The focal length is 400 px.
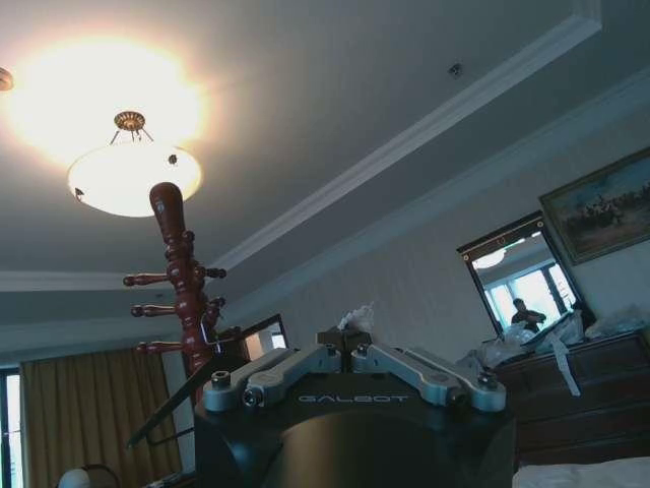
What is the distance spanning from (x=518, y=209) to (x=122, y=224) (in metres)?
3.14

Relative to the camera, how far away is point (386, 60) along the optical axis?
2.14 metres

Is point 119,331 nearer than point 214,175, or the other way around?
point 214,175

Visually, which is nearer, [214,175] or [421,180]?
[214,175]

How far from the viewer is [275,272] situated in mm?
4651

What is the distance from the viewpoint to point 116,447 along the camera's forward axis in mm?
4450

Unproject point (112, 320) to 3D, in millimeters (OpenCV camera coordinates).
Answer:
(-2306, 817, 4369)

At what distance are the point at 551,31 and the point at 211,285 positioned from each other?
12.075ft

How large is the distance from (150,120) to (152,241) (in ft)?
4.88

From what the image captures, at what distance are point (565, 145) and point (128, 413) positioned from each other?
5287mm

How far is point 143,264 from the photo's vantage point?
11.984ft

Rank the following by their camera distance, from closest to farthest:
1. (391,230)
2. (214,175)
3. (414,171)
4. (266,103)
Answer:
1. (266,103)
2. (214,175)
3. (414,171)
4. (391,230)

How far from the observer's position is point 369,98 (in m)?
2.39

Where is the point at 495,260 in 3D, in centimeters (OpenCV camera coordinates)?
(148.7, 11.9, 338.6)

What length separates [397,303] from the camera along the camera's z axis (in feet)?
13.00

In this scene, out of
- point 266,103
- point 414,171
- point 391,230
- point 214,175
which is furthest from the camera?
point 391,230

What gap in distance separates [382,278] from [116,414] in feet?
11.36

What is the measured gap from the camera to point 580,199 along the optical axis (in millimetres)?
3058

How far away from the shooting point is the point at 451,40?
2.14 metres

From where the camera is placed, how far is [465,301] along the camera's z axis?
3.56m

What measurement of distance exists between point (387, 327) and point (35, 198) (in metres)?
3.11

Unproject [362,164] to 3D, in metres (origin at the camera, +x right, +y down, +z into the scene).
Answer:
(0.320, -0.641, 3.089)

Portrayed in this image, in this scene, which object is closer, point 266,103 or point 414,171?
point 266,103
